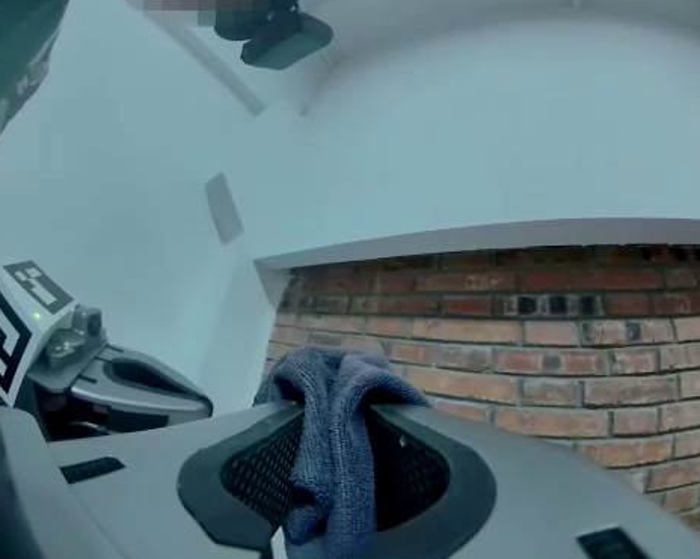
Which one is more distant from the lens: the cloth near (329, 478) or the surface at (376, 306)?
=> The surface at (376, 306).
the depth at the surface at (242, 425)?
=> Around 68 millimetres.
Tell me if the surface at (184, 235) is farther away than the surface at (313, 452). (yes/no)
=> Yes.
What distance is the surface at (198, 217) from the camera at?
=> Around 653 millimetres.
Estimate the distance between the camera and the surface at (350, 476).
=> Around 74 millimetres.
